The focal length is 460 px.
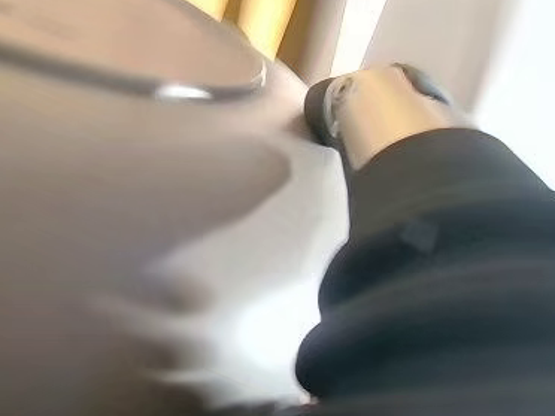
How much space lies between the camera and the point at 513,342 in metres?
0.052

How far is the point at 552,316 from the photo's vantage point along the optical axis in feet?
0.166

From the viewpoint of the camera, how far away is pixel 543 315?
0.166 ft

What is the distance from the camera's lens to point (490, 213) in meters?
0.056

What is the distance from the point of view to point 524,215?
0.057 meters

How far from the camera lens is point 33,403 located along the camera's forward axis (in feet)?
0.161

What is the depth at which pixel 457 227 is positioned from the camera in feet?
0.185
